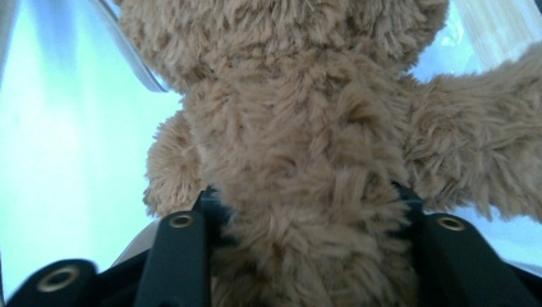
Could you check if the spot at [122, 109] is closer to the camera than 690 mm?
Yes
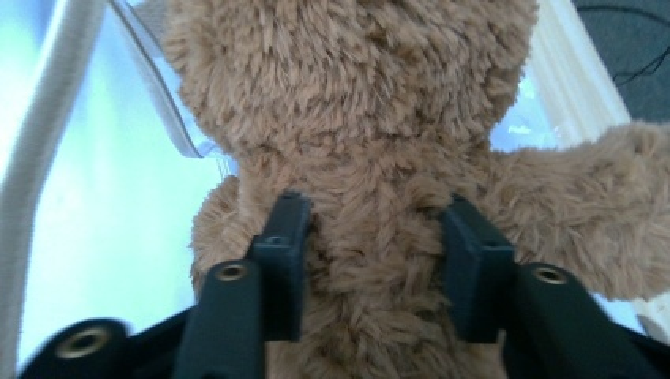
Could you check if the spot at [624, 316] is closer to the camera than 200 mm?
No
